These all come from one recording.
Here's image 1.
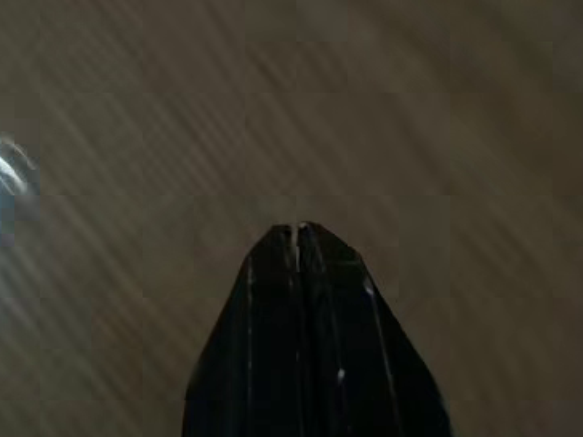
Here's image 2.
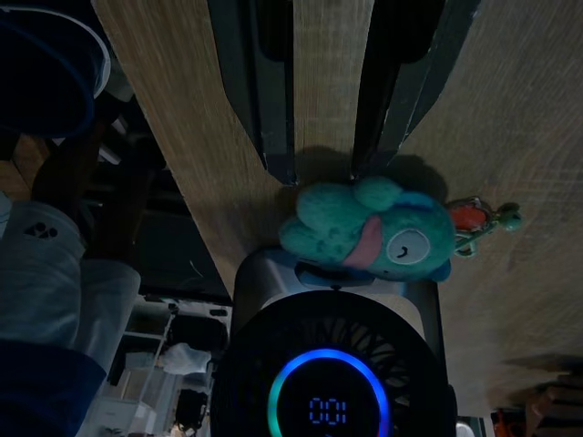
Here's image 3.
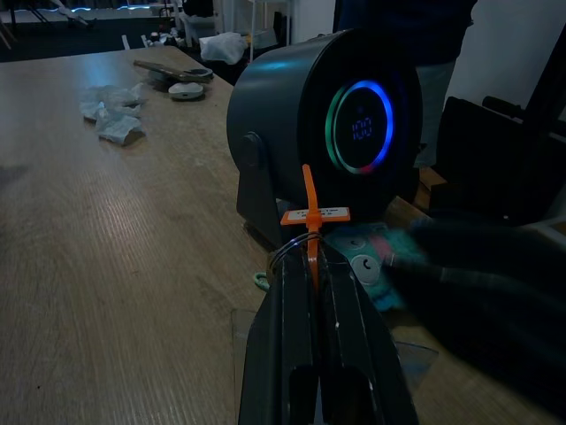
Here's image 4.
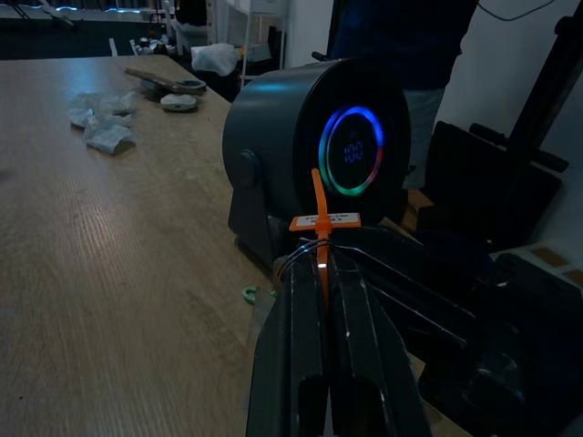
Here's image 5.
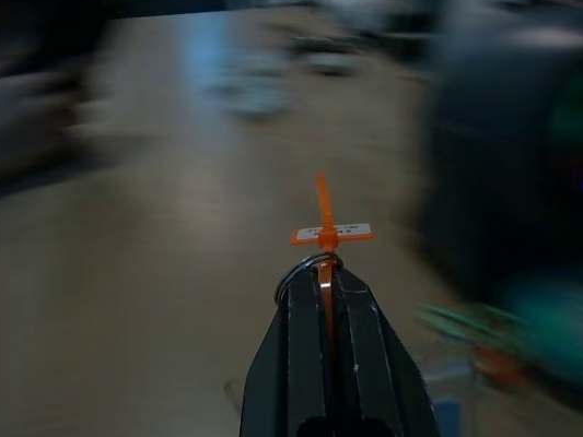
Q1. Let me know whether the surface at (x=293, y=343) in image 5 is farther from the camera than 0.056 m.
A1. Yes.

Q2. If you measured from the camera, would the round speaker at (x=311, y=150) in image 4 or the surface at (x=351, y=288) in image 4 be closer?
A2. Going with the surface at (x=351, y=288) in image 4.

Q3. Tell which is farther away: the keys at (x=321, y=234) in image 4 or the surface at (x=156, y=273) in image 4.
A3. The surface at (x=156, y=273) in image 4 is further away.

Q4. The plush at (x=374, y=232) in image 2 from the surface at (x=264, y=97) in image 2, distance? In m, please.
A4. It's about 0.136 m.

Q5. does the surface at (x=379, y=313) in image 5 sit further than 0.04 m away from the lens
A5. Yes.

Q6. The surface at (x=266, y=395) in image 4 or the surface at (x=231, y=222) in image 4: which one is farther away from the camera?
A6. The surface at (x=231, y=222) in image 4, I'd say.

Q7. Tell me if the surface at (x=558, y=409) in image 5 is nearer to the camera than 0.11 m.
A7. No.

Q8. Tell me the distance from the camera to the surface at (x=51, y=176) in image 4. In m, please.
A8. It's 0.442 m away.

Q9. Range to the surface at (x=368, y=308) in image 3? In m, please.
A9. Roughly 0.078 m from the viewpoint.

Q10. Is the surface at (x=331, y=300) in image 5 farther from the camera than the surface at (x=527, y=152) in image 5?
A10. No.

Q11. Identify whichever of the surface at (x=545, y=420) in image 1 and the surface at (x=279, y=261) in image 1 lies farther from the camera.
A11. The surface at (x=545, y=420) in image 1 is further away.

